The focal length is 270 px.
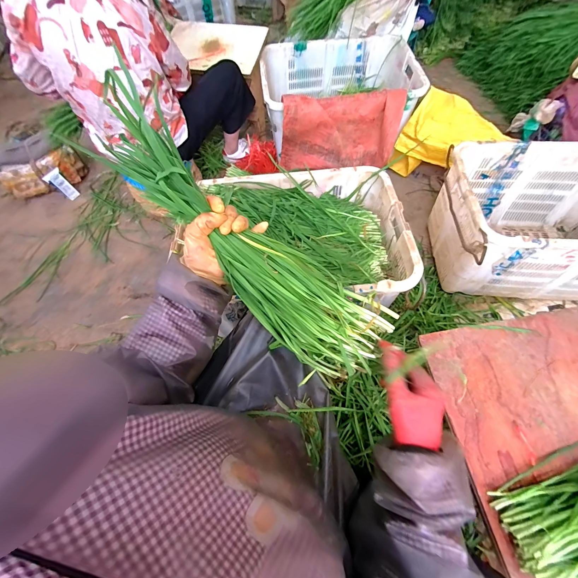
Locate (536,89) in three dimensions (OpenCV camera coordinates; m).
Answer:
(1.318, -1.060, 1.416)

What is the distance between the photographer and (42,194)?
129.6 centimetres

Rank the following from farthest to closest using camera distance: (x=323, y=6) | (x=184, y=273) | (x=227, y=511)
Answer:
(x=323, y=6)
(x=184, y=273)
(x=227, y=511)

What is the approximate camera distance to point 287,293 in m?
0.408

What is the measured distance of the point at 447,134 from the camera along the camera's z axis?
1233 mm

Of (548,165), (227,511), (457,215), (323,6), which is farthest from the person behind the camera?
(323,6)

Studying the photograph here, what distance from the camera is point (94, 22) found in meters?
0.667

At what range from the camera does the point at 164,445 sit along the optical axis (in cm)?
24.6

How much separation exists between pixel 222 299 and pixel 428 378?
12.47 inches

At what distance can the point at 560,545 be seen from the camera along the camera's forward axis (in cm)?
39.4

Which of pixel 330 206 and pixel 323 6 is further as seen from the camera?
pixel 323 6

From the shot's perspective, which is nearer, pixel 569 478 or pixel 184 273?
pixel 184 273

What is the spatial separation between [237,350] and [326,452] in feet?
0.709

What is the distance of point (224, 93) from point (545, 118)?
4.722ft

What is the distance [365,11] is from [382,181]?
105.1 cm

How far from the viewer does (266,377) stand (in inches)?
18.21

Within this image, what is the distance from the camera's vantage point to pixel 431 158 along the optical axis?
1.282 metres

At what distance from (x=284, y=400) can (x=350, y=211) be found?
662mm

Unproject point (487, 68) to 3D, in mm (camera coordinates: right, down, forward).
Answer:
(1205, -1340, 1614)

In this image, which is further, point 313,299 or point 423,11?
point 423,11

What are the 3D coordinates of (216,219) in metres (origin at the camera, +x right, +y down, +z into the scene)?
(-0.100, -0.096, 0.370)

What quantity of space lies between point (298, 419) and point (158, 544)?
0.322 meters

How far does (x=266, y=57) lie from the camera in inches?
49.85
